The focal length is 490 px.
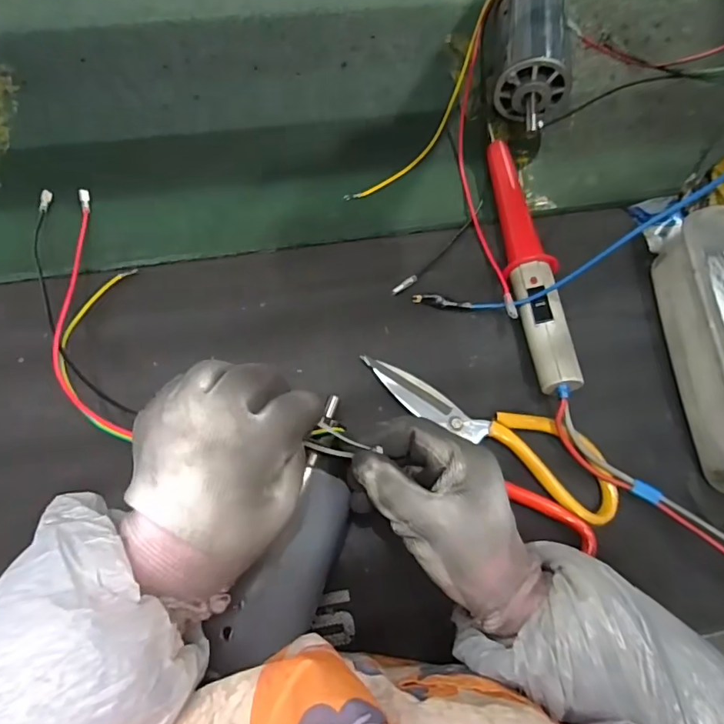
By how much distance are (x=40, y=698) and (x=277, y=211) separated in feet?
1.207

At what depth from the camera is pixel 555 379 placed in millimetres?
371

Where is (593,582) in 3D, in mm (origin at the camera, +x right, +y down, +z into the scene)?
(115, 110, 264)

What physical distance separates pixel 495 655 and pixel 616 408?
0.248 meters

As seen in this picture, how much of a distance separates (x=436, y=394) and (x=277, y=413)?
190 millimetres

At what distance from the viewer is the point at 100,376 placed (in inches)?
14.35

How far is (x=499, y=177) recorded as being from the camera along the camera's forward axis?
1.489 ft

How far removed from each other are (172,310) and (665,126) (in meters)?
0.533

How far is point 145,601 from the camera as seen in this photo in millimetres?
202

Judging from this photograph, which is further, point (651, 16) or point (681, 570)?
point (651, 16)

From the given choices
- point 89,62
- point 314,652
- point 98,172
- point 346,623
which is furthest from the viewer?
point 89,62

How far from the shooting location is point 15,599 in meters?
0.187

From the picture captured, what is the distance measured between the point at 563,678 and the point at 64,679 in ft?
0.702

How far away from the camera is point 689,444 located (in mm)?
405

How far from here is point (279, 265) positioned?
1.367ft

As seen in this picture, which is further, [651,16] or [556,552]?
[651,16]

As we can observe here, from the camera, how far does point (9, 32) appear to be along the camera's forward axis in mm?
473

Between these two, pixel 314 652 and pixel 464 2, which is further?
pixel 464 2

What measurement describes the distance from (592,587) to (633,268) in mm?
304

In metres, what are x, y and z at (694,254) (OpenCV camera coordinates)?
(0.248, -0.082, 0.387)

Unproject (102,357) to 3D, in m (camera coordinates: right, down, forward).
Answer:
(-0.204, -0.004, 0.372)

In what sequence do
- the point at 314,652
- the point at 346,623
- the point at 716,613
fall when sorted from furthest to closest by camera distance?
the point at 716,613 → the point at 346,623 → the point at 314,652

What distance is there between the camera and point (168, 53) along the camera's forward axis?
1.626 feet
